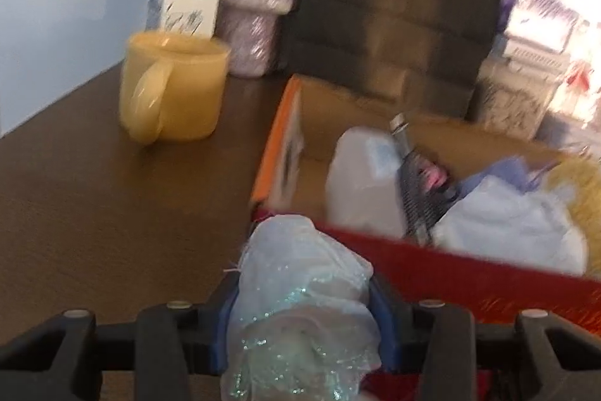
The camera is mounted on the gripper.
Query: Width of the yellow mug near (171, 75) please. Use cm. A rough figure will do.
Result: 9
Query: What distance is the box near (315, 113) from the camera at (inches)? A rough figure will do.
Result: 17
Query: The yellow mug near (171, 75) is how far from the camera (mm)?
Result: 371
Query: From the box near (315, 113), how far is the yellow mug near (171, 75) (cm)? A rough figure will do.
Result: 13
